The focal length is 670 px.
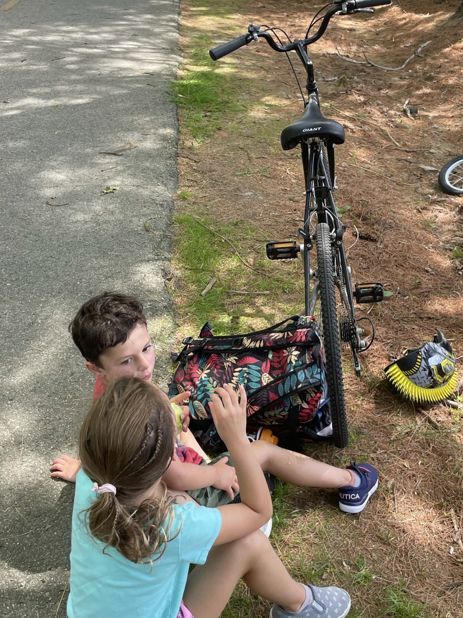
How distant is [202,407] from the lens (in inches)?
108

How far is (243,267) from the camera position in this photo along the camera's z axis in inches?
164

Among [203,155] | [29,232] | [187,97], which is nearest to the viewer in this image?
[29,232]

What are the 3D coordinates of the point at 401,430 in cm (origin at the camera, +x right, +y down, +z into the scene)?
(77, 54, 306)

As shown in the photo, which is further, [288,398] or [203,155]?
[203,155]

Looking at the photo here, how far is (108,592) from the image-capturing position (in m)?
1.79

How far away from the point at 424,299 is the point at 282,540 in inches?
77.1

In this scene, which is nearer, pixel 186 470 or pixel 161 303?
pixel 186 470

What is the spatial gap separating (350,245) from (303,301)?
0.80 metres

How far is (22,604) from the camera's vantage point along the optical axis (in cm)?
230

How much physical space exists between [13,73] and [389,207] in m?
4.56

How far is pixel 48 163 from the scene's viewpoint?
5334mm

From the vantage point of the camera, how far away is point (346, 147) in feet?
19.5

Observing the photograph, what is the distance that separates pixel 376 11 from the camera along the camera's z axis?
10602 millimetres

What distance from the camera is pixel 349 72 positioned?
26.2ft

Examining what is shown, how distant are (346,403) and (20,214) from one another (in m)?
2.69

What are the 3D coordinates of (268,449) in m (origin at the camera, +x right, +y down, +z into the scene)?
(0.14, 0.52, 2.54)

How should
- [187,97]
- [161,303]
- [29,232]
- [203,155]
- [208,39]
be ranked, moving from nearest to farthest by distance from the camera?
[161,303], [29,232], [203,155], [187,97], [208,39]

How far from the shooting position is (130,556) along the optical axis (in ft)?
5.63

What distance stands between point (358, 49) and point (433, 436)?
24.1 ft

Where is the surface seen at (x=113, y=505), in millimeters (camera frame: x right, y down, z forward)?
(-281, 467, 1657)

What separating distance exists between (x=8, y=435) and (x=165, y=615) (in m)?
1.35

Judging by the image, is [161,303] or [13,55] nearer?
[161,303]
